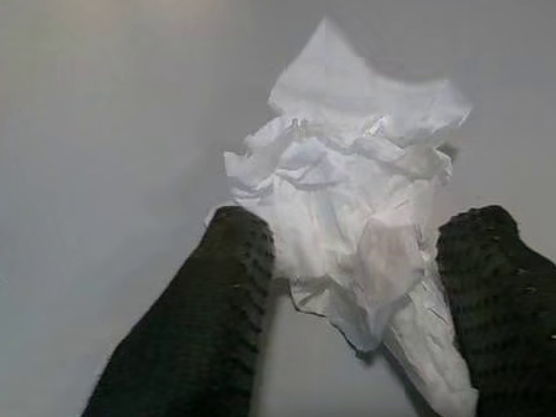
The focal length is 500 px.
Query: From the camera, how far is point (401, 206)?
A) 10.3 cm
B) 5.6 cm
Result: A)
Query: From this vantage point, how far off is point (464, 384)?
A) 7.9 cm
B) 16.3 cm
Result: A)
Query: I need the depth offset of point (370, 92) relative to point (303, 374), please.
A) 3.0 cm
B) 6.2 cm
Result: A)
